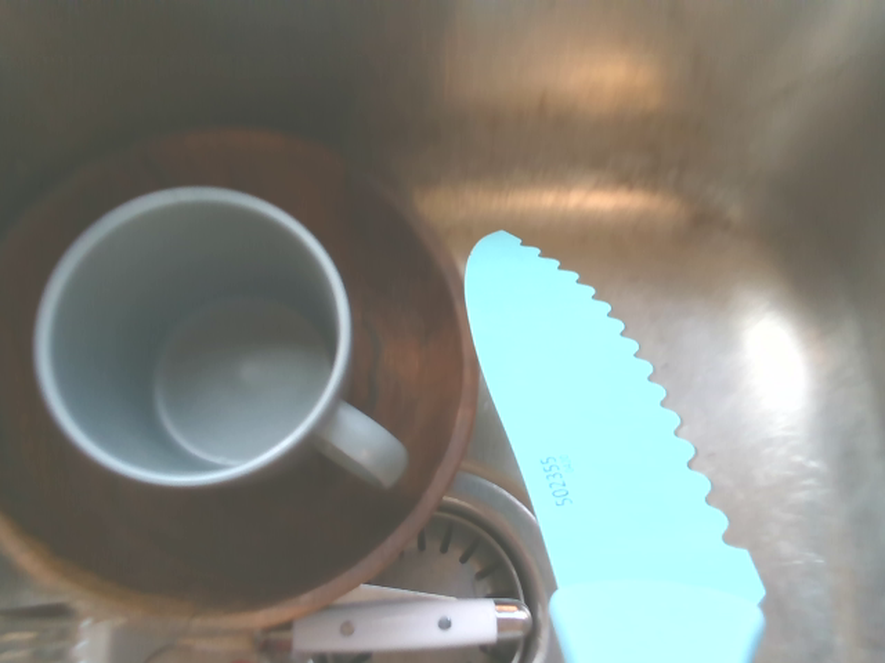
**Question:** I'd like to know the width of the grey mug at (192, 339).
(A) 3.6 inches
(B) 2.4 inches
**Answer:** (A) 3.6 inches

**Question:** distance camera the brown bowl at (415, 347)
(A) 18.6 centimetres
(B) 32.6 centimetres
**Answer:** (B) 32.6 centimetres

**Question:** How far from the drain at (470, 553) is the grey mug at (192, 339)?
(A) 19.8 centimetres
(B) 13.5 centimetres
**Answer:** (B) 13.5 centimetres

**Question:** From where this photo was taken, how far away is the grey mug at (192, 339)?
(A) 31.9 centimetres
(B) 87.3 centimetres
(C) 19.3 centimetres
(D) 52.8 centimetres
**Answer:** (A) 31.9 centimetres

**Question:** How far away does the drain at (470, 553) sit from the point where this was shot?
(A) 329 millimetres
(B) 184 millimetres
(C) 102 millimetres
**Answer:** (A) 329 millimetres

